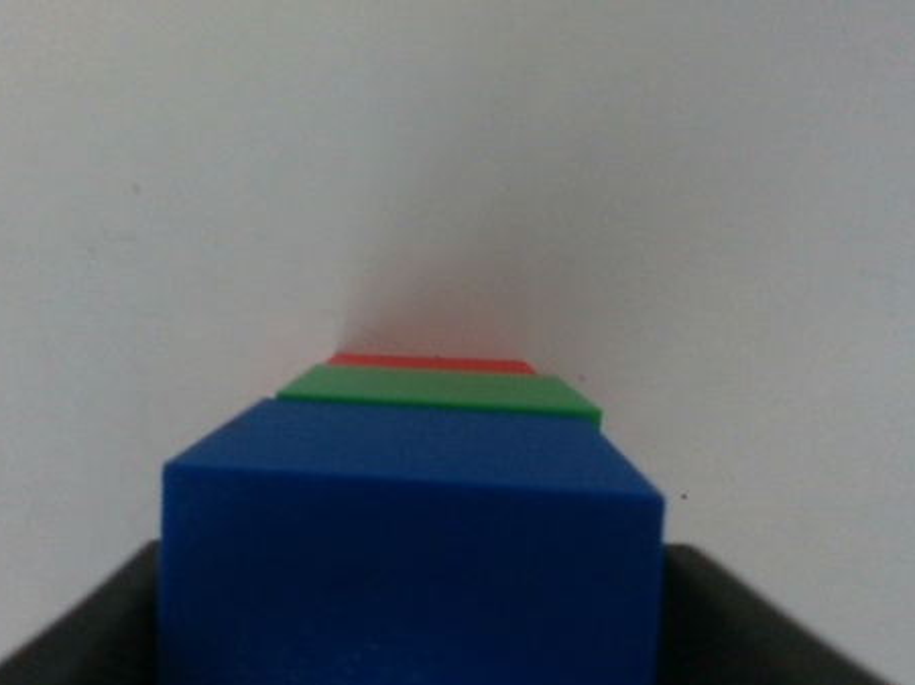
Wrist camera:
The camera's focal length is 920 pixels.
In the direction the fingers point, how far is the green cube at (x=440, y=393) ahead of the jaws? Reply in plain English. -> 5.5 centimeters ahead.
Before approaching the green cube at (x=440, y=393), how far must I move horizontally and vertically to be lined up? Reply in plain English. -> Needs 0.7 centimeters to the right and 0.8 centimeters up to point at the green cube at (x=440, y=393).
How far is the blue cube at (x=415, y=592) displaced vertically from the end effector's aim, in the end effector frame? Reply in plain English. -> Go 1.6 centimeters up.
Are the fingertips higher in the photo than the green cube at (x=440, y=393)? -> No.
